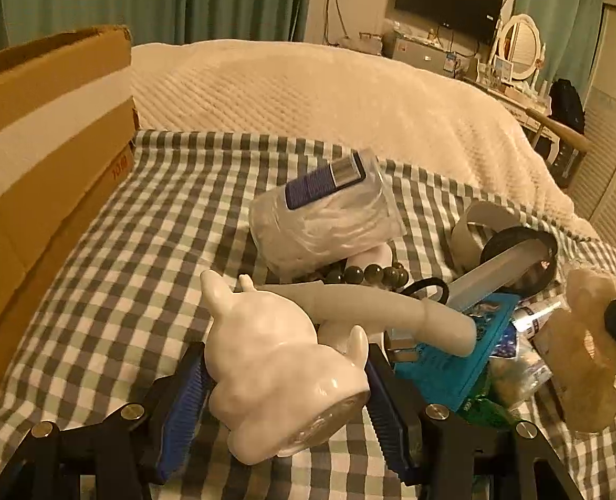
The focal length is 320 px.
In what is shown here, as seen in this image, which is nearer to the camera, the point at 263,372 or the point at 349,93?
the point at 263,372

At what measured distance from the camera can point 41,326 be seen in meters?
0.139

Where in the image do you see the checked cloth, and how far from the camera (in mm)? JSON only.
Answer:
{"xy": [170, 201], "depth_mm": 243}

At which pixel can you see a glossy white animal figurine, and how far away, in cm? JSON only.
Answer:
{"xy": [258, 328], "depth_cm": 10.2}

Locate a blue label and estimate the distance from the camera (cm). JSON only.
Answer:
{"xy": [324, 182], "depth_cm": 18.5}

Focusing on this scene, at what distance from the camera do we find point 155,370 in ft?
0.450

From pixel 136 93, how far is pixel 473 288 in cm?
43.7

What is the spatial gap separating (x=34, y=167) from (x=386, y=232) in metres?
0.205

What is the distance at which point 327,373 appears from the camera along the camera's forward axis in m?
0.088

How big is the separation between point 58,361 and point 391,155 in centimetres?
34.8

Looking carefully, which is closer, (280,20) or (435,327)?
(435,327)

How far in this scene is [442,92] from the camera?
0.488 m

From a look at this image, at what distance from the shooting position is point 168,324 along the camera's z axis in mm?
159

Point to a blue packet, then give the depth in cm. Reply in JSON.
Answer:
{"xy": [453, 364], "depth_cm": 14.9}

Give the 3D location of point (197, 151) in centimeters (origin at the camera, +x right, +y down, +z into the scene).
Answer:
(-10.8, -10.0, 29.8)

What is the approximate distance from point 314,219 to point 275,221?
0.070 ft

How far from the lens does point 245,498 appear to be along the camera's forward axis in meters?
0.103

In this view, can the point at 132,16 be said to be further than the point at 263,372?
Yes

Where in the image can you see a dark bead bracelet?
(369,272)

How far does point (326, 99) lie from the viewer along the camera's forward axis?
367 millimetres

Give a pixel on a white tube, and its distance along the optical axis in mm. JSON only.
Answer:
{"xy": [379, 309], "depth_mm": 153}

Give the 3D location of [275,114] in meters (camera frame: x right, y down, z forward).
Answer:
(-0.034, -0.153, 0.340)

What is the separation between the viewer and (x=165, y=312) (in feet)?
0.537
